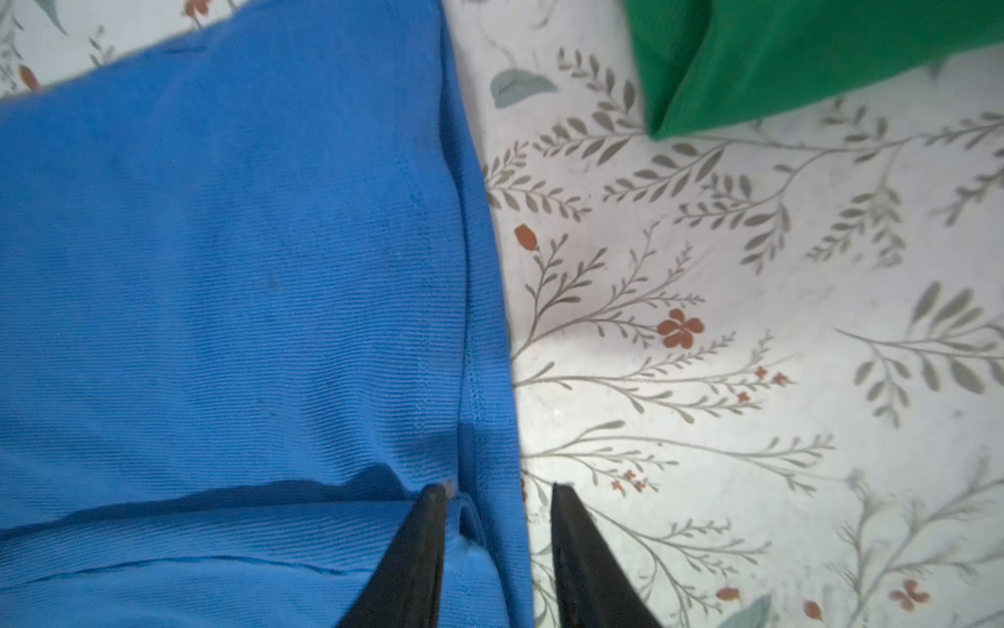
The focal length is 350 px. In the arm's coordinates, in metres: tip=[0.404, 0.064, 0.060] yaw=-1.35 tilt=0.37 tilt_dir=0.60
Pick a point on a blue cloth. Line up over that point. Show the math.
Blue cloth: at (255, 351)
Spot straight below the gripper: (512, 426)
Error right in the image ≈ -0.106 m
Error up in the image ≈ 0.027 m
Image right, in the arm's axes = (cos(yaw), sin(yaw)) = (cos(-1.35), sin(-1.35)) = (0.219, -0.976)
Image up, in the arm's axes = (-sin(yaw), cos(yaw)) = (0.976, 0.219)
Move = error right * image right + error up * image up = -0.106 * (0.219, -0.976) + 0.027 * (0.976, 0.219) = (0.003, 0.109) m
Goal = tip + move = (0.404, 0.064) + (0.003, 0.109) = (0.407, 0.173) m
Length of the move = sqrt(0.003^2 + 0.109^2) = 0.109 m
Lined up to begin with (within 0.02 m)? 0.109 >= 0.02, so no
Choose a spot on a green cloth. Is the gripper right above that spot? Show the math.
Green cloth: at (733, 59)
Spot straight below the gripper: (512, 426)
Error right in the image ≈ 0.061 m
Error up in the image ≈ 0.111 m
Image right, in the arm's axes = (cos(yaw), sin(yaw)) = (cos(-1.35), sin(-1.35)) = (0.219, -0.976)
Image up, in the arm's axes = (-sin(yaw), cos(yaw)) = (0.976, 0.219)
Move = error right * image right + error up * image up = 0.061 * (0.219, -0.976) + 0.111 * (0.976, 0.219) = (0.122, -0.035) m
Goal = tip + move = (0.404, 0.064) + (0.122, -0.035) = (0.526, 0.029) m
Length of the move = sqrt(0.122^2 + (-0.035)^2) = 0.127 m
Lined up (within 0.02 m)? 0.127 >= 0.02, so no
